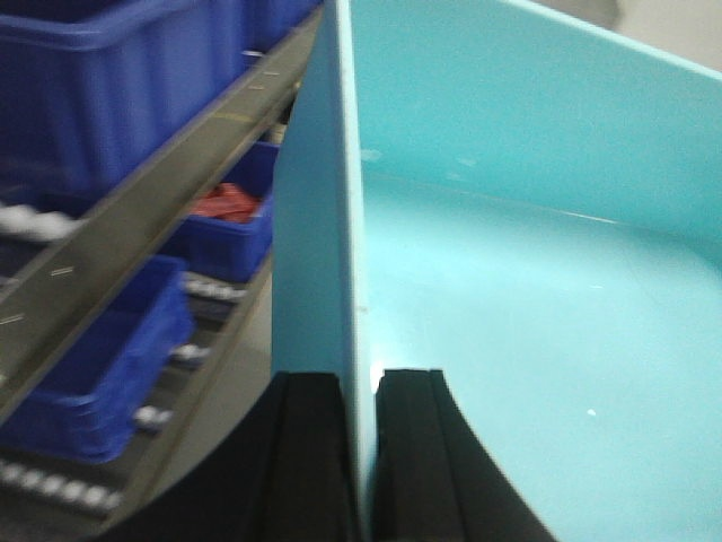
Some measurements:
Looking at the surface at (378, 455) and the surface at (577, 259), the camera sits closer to the surface at (378, 455).
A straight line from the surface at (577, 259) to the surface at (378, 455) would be 21.7 cm long.
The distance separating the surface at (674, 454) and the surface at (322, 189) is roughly 20.2 cm.
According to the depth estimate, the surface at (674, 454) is 24.4 cm from the camera.
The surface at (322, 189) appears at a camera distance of 15.9 cm.
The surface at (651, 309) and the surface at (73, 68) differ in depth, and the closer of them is the surface at (651, 309).
